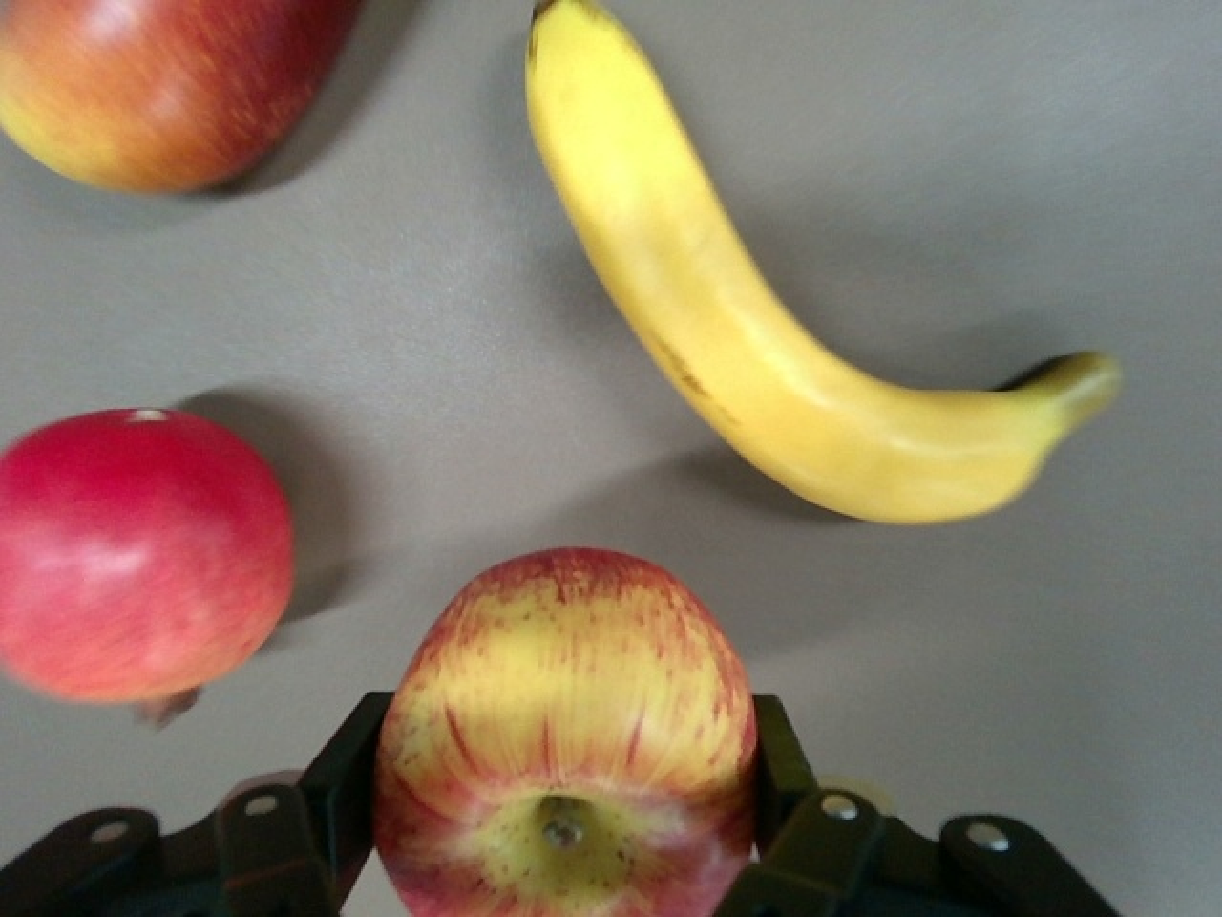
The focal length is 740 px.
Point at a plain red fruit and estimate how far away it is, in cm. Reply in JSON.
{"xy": [138, 554], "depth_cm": 17.1}
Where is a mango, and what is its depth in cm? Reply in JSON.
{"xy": [165, 86], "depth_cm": 16.9}
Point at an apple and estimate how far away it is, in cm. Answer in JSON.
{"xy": [566, 738], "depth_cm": 11.8}
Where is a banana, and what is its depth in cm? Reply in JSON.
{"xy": [764, 325], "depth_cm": 18.6}
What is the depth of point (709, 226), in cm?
18.3
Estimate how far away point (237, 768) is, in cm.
26.0
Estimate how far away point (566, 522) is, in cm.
23.9
